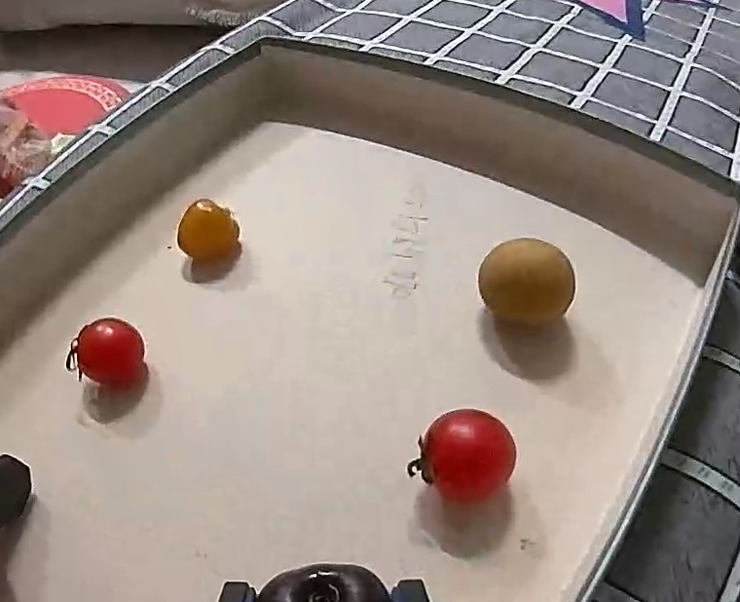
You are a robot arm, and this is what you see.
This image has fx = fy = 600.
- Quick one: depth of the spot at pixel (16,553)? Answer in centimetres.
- ~13.7 centimetres
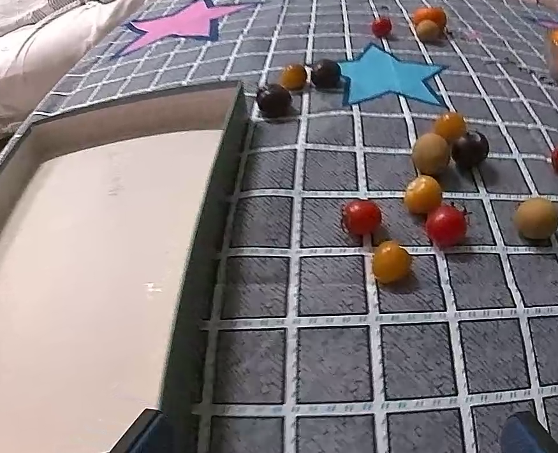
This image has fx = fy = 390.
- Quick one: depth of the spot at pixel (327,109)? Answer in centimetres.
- ~29.6 centimetres
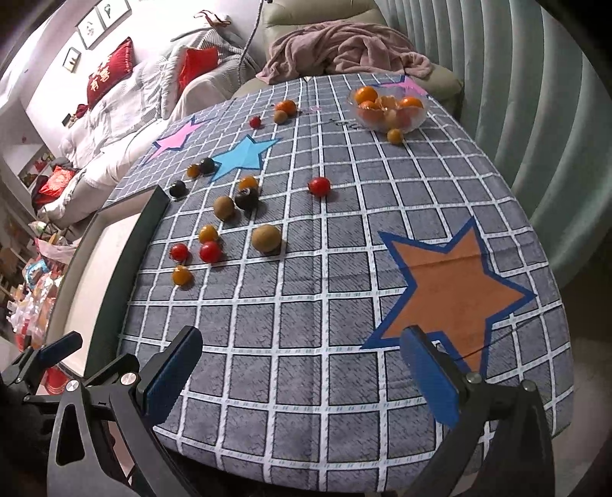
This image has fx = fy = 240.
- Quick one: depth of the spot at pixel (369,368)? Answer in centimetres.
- ~14.4 centimetres
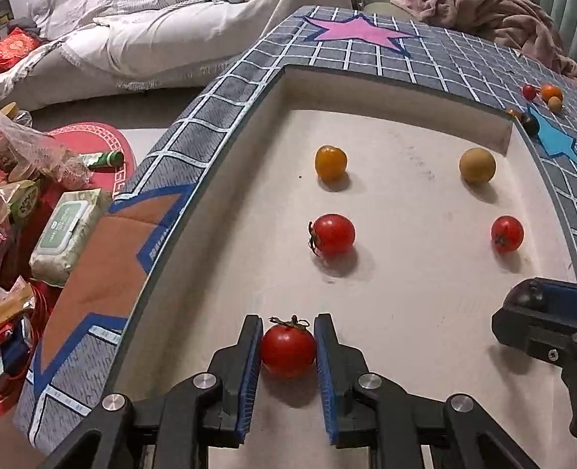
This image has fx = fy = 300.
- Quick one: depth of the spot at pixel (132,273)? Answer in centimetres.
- ~14.8 centimetres
